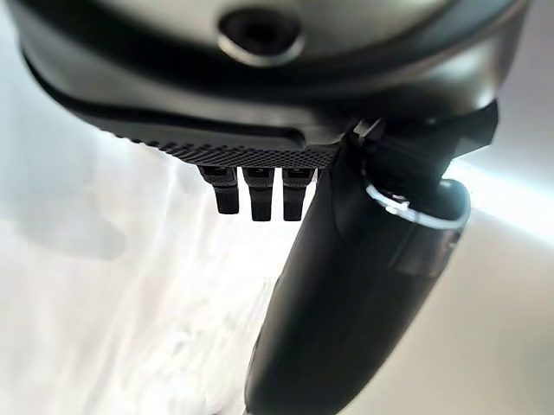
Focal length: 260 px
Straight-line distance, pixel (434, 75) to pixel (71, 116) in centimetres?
Close to 13.2 centimeters.
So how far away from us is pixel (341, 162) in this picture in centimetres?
Its depth is about 6.8 centimeters.
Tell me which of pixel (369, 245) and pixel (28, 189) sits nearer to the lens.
Pixel (369, 245) is the nearer one.
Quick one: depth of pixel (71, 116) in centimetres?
Pixel (71, 116) sits about 10.8 centimeters away.
